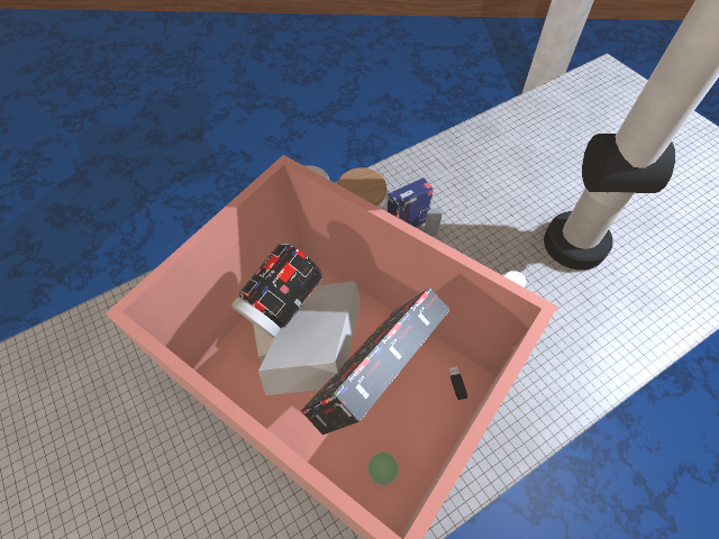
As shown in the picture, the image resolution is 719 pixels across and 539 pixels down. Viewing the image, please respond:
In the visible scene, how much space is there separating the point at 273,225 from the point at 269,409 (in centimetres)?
26.7

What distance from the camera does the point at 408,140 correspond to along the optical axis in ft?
7.502

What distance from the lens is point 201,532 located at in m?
0.609

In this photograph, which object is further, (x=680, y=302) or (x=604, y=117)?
(x=604, y=117)

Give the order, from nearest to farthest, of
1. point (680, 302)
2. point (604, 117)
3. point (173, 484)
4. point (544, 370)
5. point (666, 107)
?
point (666, 107) → point (173, 484) → point (544, 370) → point (680, 302) → point (604, 117)

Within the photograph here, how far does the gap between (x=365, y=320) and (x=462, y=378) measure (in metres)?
0.172

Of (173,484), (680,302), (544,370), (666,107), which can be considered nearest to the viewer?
(666,107)

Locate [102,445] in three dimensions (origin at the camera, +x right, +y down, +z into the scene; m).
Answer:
(-0.359, 0.246, 0.669)

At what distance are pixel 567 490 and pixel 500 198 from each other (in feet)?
3.490

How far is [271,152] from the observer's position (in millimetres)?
2263

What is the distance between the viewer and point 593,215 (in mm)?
722

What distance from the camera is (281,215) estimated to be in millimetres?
706

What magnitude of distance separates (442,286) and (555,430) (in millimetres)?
266

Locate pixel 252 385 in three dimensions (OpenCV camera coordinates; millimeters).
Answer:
(-158, 172, 707)

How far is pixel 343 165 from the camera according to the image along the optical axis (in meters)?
2.209

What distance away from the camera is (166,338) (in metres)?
0.627

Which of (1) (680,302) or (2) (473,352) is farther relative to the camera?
(1) (680,302)

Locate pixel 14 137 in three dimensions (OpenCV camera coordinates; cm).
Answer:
(-169.4, -64.7, 234.8)

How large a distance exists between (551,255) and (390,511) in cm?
48.4

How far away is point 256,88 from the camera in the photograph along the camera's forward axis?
2515mm

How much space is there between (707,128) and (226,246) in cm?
98.8

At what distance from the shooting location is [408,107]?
241.4 centimetres
